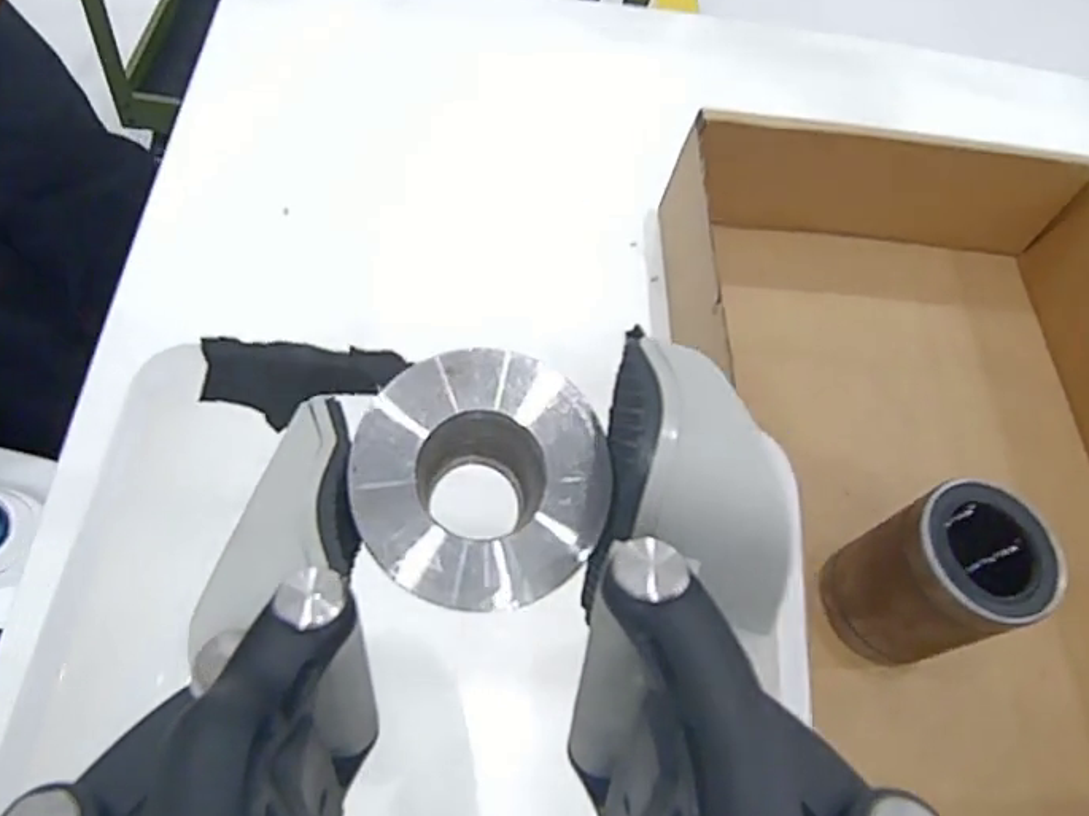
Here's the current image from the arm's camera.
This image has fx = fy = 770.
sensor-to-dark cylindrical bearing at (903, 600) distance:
0.26 meters
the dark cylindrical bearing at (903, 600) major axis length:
0.08 meters
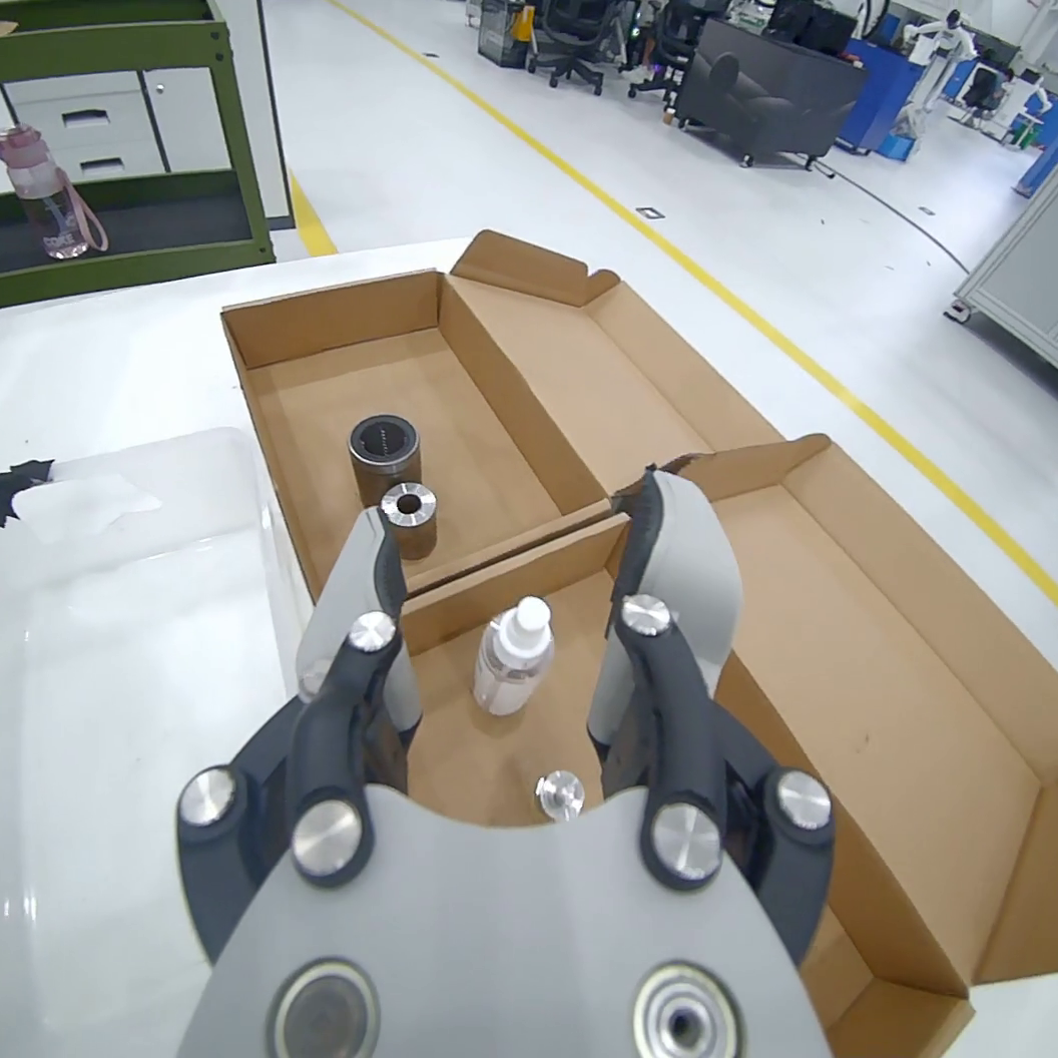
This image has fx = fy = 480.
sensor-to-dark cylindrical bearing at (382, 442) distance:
0.36 meters
